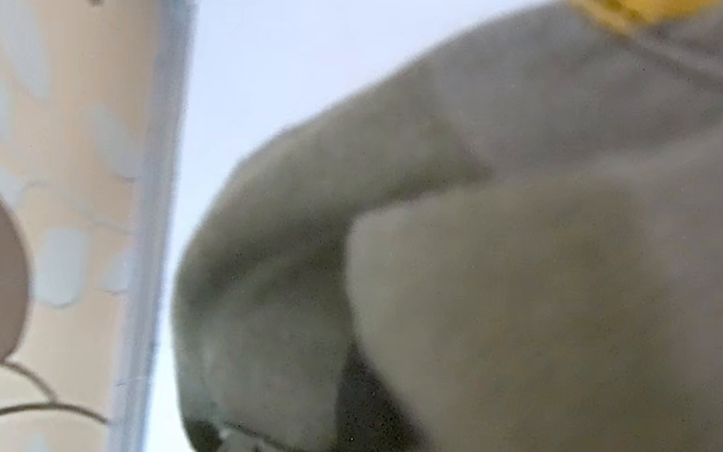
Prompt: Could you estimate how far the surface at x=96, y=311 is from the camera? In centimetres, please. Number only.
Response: 51.8

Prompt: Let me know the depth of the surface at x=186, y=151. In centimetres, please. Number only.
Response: 52.0

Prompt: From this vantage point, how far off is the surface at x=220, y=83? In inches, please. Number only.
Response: 20.9

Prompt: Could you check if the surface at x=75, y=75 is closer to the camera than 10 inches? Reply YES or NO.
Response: NO.

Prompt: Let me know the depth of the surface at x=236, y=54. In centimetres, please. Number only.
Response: 53.4

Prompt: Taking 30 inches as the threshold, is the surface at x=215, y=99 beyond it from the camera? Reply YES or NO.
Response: NO.

